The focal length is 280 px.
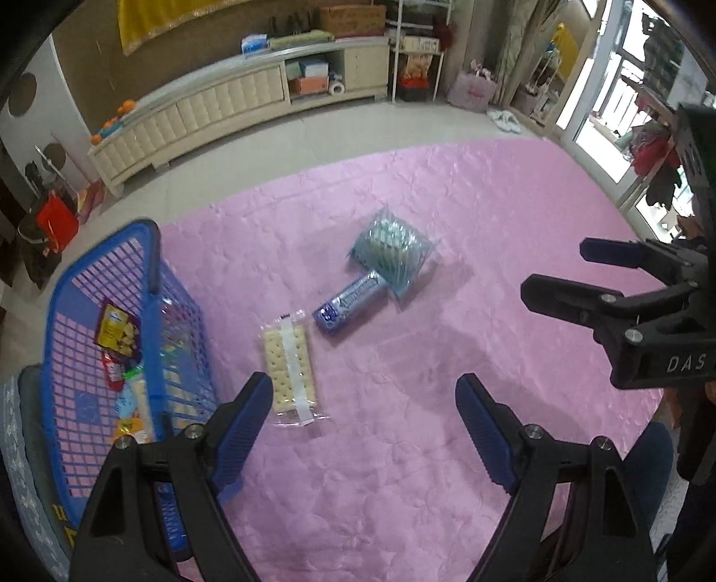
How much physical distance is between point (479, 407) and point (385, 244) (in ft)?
0.67

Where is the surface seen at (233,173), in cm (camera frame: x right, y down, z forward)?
(-54.7, -54.5, 99.2)

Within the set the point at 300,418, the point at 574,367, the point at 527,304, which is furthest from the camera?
the point at 574,367

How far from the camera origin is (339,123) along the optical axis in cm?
115.0

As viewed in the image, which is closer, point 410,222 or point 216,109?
point 410,222

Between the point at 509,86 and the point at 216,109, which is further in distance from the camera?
the point at 509,86

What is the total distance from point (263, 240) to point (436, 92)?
1659 millimetres

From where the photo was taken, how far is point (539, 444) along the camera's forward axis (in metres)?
0.06

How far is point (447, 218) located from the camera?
13.01 inches

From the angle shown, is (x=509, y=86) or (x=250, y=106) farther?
(x=509, y=86)

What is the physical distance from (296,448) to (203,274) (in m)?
0.22

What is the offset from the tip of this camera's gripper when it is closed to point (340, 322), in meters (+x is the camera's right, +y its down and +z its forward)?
(-0.019, -0.015, 0.123)

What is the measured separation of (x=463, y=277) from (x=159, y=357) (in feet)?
0.96

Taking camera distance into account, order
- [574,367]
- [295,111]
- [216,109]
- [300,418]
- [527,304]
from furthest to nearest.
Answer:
[295,111] → [216,109] → [574,367] → [300,418] → [527,304]

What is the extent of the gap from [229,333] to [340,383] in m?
0.13

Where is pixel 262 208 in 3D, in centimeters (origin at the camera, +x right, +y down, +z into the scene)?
(-13.3, -12.3, 33.6)

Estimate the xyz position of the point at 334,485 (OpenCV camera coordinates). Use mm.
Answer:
(-24, 162, 201)

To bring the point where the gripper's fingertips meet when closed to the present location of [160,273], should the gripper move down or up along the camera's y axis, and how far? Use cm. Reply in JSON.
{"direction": "up", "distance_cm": 5.5}

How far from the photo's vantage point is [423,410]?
23.2cm

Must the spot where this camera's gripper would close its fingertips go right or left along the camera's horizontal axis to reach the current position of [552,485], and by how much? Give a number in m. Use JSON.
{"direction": "right", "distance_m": 0.050}

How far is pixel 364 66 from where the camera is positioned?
105.5cm

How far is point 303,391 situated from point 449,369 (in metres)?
0.14

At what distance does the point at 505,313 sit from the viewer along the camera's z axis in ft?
0.90

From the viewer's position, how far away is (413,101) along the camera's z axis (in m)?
1.29

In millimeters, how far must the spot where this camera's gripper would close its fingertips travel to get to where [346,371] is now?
122

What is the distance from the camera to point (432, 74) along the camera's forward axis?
45.78 inches

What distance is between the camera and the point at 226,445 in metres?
0.07
